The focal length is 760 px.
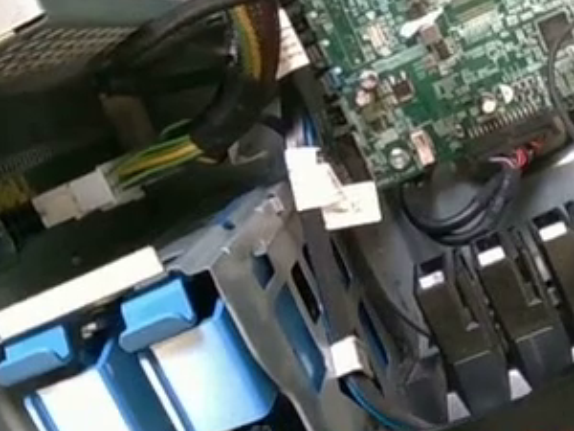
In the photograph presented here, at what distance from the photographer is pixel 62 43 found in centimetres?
18.7

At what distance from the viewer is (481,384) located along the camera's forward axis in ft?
0.747

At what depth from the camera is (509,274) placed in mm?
221

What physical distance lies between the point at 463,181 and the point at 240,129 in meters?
0.109

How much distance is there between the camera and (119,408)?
183 mm

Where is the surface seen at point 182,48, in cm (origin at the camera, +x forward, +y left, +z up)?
(28.4, 3.8, 6.2)

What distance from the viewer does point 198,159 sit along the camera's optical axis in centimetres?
24.9

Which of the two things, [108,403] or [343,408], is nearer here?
[108,403]

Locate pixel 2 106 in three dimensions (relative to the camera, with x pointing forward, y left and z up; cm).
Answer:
(22.0, 7.9, 3.1)

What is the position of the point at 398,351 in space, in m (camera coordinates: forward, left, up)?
(0.271, -0.041, -0.049)

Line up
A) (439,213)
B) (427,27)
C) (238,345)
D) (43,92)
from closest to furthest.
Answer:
(238,345), (43,92), (427,27), (439,213)

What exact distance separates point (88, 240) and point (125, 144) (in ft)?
0.201

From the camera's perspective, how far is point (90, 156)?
263 millimetres

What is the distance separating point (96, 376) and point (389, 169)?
15.3 cm

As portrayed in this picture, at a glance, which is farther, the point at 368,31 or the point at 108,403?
the point at 368,31

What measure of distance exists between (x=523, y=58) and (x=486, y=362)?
119mm

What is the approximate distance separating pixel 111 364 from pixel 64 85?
0.359ft

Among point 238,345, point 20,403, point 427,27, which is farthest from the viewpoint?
point 427,27

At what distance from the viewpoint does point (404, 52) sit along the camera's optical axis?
0.284 metres

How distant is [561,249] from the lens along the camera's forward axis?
21.7cm

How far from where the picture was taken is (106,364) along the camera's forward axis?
0.183 m

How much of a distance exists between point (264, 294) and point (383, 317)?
80mm
